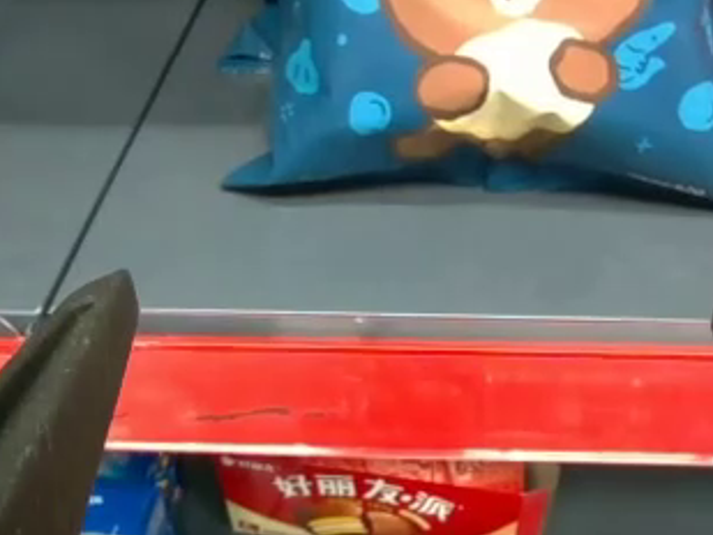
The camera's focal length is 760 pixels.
**Question:** Depth reading at point [14, 238] in mm?
**Answer:** 282

**Question:** Depth reading at point [404, 229] in mm?
**Answer:** 270

**Question:** Depth reading at point [635, 377] in mm?
**Answer:** 224

**Question:** Depth reading at point [580, 312] in mm?
**Answer:** 232

